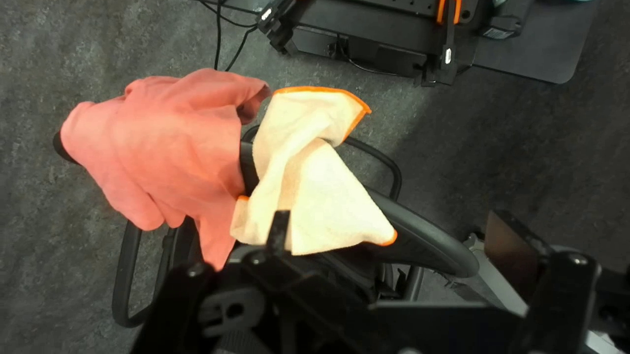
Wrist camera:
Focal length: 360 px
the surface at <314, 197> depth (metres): 0.34
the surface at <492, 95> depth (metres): 1.23
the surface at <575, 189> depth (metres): 1.24
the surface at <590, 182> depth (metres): 1.24
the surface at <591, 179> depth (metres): 1.23
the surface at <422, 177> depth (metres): 1.30
